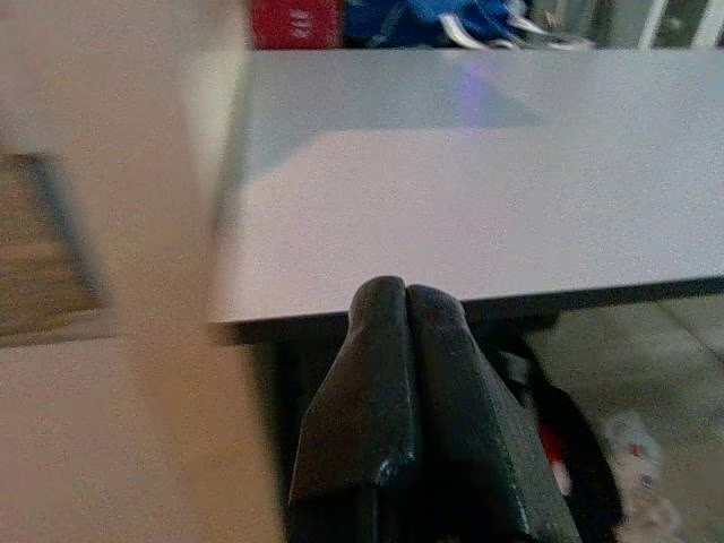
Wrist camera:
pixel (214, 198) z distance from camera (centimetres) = 28.5
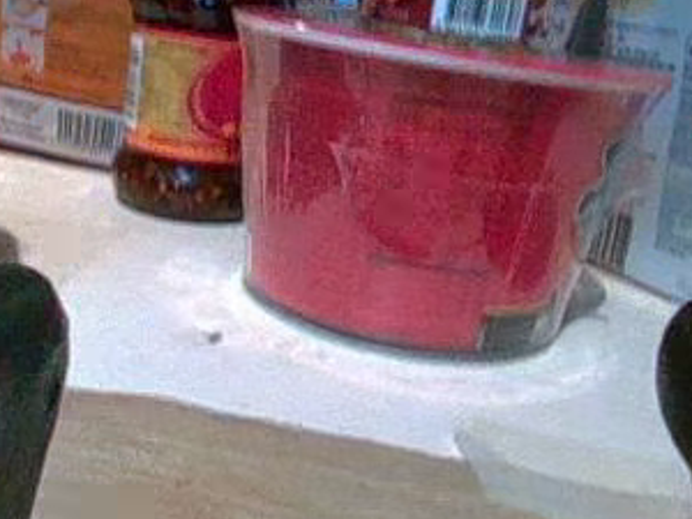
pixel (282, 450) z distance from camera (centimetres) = 19.0
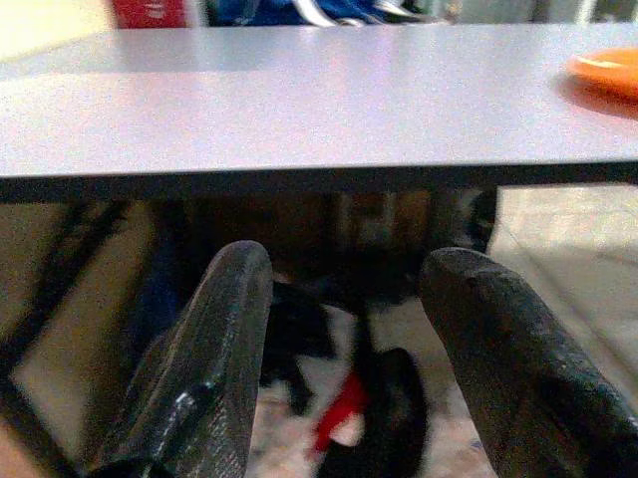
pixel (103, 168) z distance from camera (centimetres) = 24.7
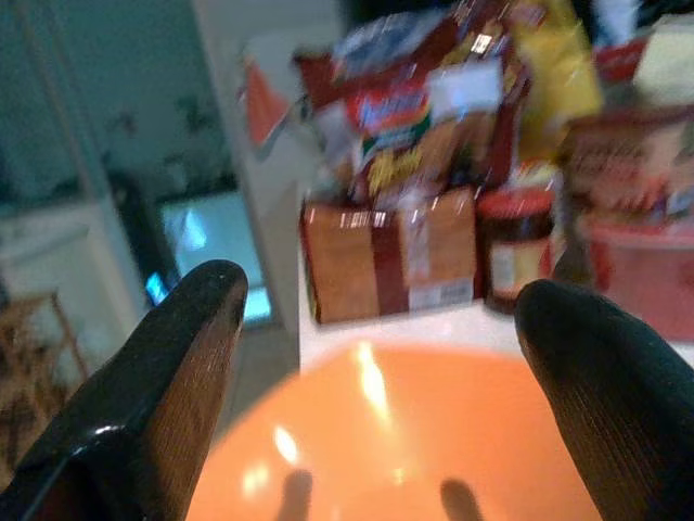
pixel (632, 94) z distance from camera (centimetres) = 40.2
